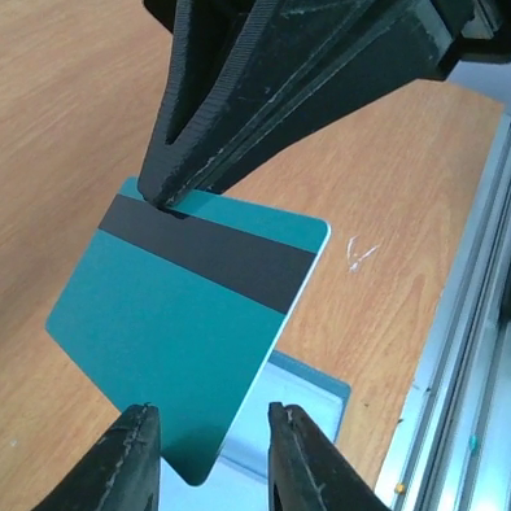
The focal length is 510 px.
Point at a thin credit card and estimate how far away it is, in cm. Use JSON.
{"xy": [173, 308], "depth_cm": 11.5}
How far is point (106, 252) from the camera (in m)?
0.143
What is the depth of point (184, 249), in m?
0.120
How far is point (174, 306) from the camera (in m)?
0.115
